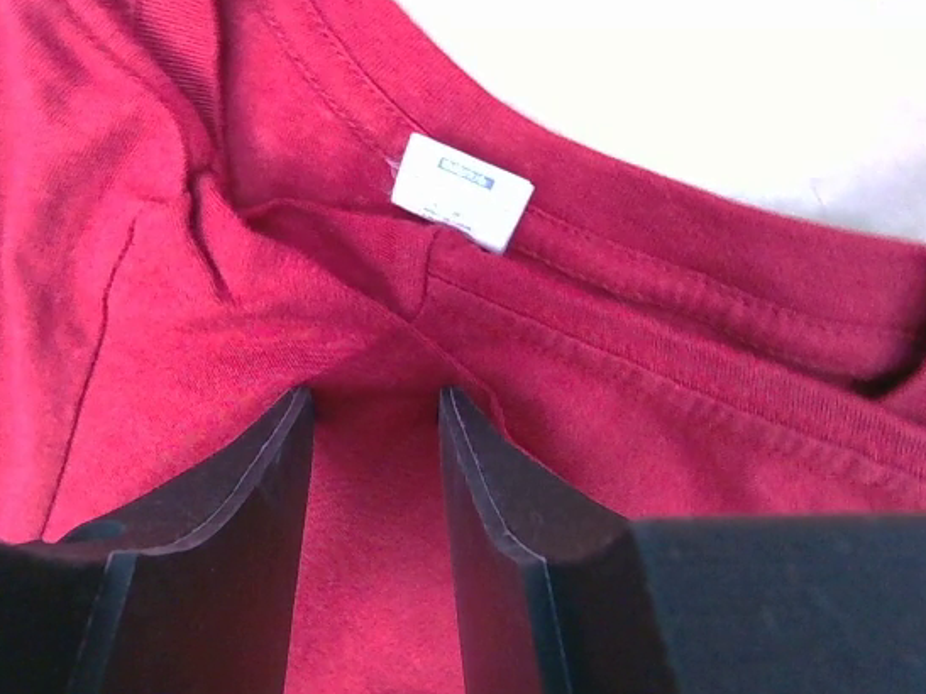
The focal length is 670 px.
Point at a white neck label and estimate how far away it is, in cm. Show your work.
Position in the image: (451, 187)
Edges: (400, 163), (519, 220)
Apparent span = sqrt((519 - 400)^2 + (220 - 163)^2) = 132 px
Physical span: about 2.8 cm
Distance = focal length * physical span / apparent span = 670 * 2.8 / 132 = 14.2 cm
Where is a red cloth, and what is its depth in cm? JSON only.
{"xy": [131, 229], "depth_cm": 15.4}
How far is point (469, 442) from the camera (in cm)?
10.8
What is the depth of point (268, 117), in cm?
14.9
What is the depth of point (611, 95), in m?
0.137
